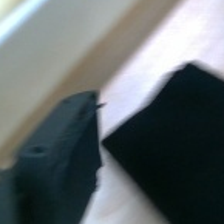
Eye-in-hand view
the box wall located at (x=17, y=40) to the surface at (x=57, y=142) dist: 2.9 inches
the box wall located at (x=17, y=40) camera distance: 5.4 inches
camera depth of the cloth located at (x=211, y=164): 7.0 inches
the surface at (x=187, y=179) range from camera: 7.0 inches
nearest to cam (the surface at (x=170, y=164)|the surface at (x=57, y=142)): The surface at (x=57, y=142)
